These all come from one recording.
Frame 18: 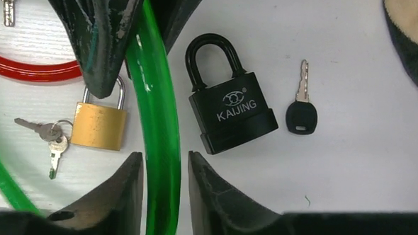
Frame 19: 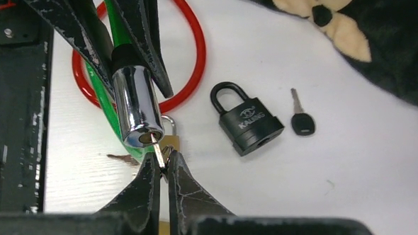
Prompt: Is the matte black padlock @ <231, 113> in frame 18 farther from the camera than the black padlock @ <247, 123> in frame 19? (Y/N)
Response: N

